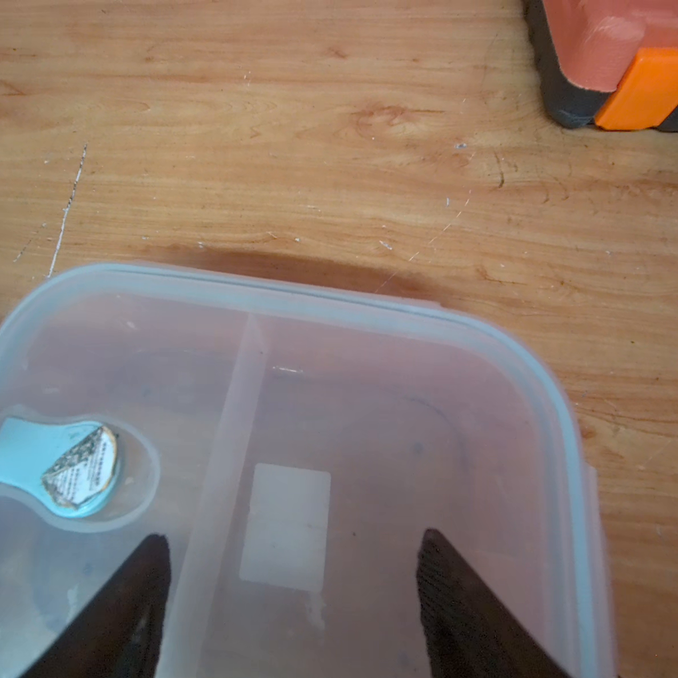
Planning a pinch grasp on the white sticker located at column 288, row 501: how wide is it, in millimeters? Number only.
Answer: 35
